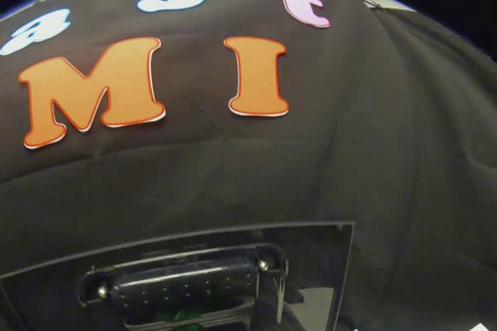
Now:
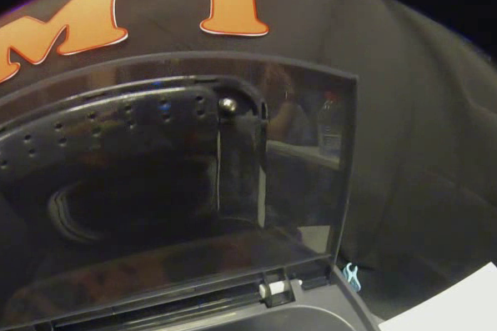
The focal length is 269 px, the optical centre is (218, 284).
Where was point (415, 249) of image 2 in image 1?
[415, 312]
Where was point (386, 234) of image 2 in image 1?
[388, 301]
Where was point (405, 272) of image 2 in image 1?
out of view
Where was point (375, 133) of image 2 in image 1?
[381, 209]
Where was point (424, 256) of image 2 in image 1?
[423, 317]
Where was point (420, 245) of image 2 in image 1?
[419, 308]
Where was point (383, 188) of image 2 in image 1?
[386, 260]
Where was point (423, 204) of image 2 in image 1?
[423, 271]
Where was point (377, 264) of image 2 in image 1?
[380, 328]
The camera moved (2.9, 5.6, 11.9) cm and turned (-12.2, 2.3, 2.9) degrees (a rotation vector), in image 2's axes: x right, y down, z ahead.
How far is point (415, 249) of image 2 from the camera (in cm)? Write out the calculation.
Same point in image 1: (415, 312)
Lens distortion: too large to triangulate
Depth ≈ 87.0 cm
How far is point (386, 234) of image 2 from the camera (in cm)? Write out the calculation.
Same point in image 1: (388, 301)
Lens distortion: too large to triangulate
Depth ≈ 87.7 cm
